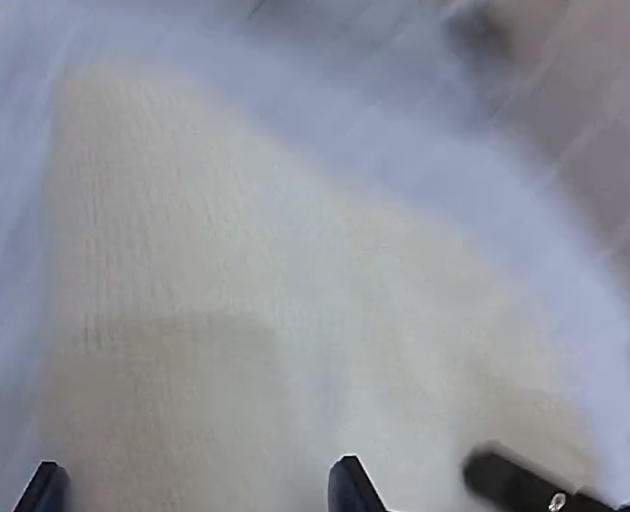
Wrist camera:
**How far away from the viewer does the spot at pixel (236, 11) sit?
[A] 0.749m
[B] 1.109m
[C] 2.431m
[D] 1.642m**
B

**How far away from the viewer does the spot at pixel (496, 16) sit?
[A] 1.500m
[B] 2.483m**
B

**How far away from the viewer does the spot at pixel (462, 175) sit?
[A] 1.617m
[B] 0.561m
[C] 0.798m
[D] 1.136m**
D

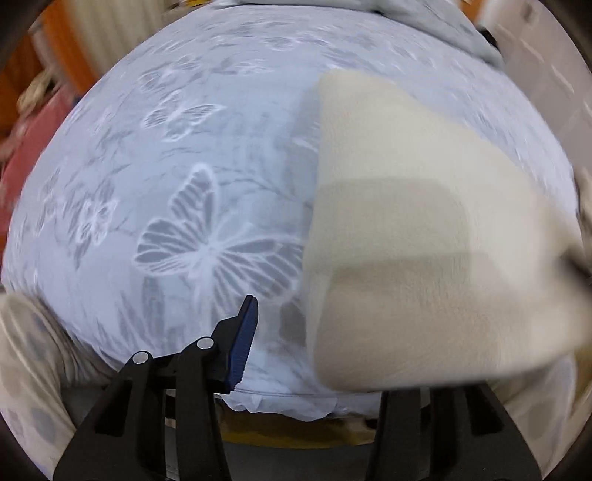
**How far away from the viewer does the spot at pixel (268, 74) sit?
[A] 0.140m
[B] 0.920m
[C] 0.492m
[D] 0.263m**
D

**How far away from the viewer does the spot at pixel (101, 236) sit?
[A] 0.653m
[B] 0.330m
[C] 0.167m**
C

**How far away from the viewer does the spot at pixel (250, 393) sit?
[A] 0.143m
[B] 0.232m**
A

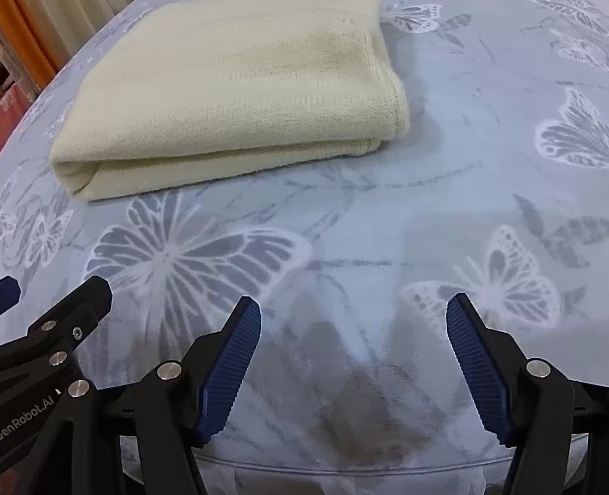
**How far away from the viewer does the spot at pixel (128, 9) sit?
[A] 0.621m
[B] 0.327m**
A

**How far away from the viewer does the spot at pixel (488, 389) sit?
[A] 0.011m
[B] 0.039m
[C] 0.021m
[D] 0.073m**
D

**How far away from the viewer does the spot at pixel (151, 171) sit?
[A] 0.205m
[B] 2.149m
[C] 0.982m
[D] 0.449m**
A

